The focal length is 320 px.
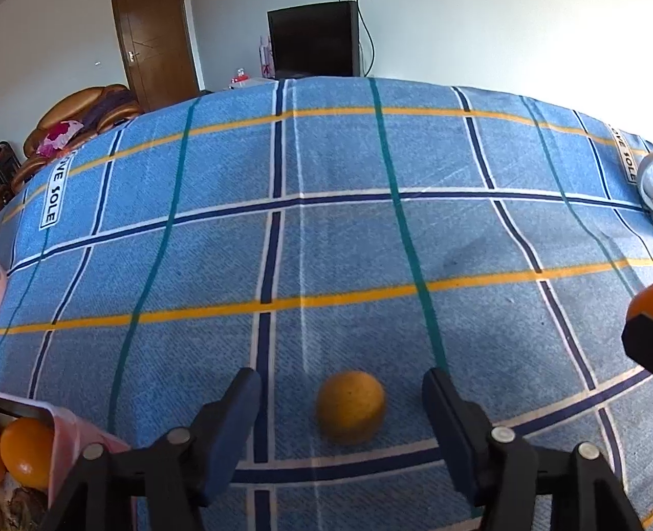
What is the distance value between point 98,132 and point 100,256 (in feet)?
9.949

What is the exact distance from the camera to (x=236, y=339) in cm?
13.9

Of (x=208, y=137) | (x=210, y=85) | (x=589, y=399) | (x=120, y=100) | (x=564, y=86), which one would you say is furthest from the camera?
(x=210, y=85)

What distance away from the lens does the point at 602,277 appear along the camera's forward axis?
0.148 metres

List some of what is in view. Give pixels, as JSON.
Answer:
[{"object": "pink-sided tin", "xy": [69, 435]}]

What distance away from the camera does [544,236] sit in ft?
0.576

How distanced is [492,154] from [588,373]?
180 mm

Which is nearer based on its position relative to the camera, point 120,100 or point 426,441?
point 426,441

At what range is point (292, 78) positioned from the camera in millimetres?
1631

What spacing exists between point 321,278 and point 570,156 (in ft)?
0.873

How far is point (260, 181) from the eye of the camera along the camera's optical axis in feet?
0.684

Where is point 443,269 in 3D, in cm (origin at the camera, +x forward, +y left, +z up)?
(16.1, -6.3, -0.1)

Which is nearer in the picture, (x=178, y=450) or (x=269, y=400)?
(x=178, y=450)

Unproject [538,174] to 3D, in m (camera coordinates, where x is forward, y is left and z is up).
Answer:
(0.213, -0.177, 0.082)

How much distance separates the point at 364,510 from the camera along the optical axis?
8.4 centimetres

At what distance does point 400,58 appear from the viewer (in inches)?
46.07

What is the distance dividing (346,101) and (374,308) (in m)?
0.172

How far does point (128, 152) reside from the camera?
221 millimetres
